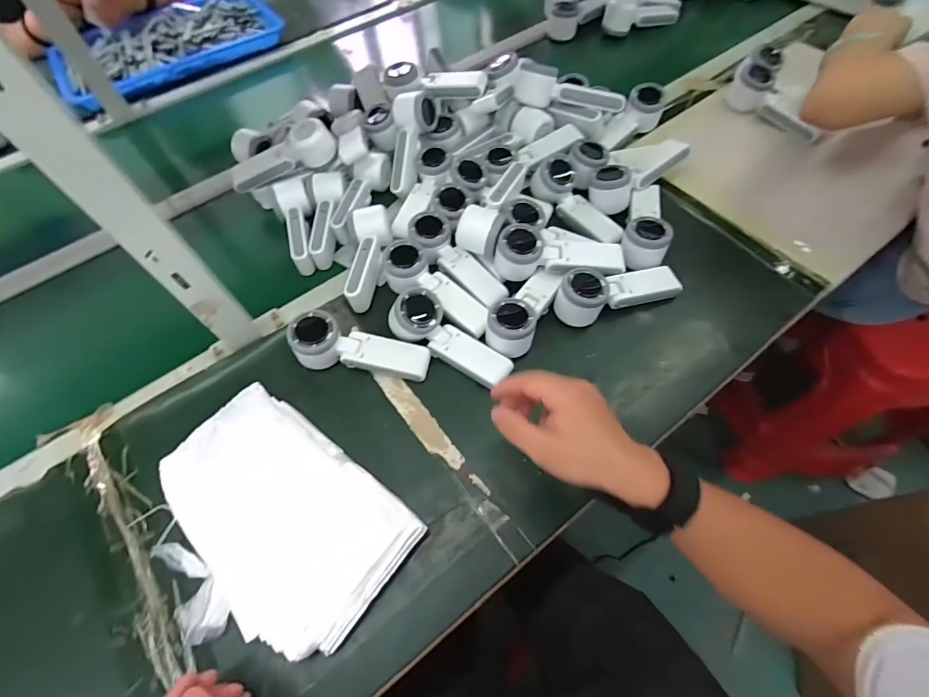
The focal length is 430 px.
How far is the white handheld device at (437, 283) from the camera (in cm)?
55.7
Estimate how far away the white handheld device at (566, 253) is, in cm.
55.4
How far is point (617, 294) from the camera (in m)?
0.52
